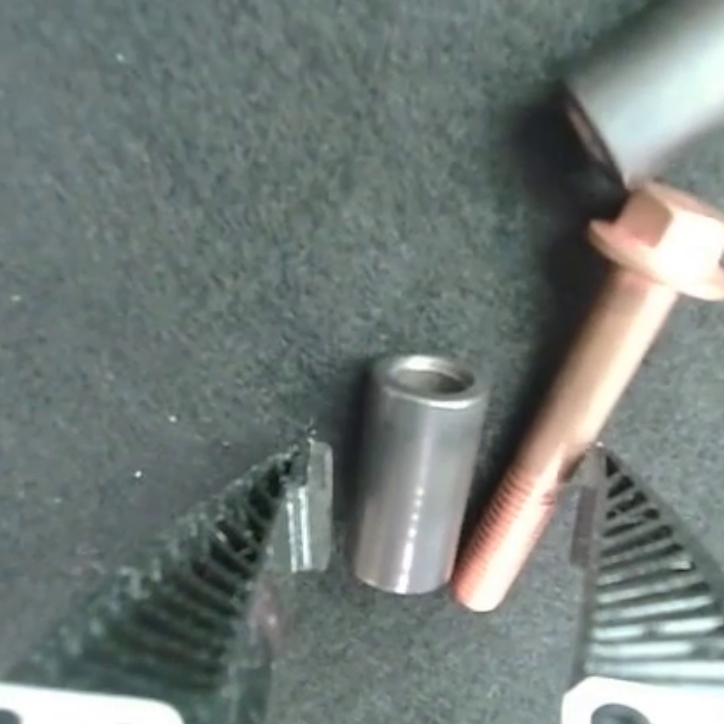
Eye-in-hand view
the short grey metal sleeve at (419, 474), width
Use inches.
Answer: Around 0.7 in
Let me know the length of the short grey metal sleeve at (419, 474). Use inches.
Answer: Around 1.6 in
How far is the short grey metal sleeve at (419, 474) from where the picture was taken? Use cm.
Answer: Around 12.8 cm
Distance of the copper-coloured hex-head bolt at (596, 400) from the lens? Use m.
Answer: Around 0.129 m
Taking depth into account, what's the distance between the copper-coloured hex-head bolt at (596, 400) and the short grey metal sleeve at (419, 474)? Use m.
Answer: Around 0.031 m
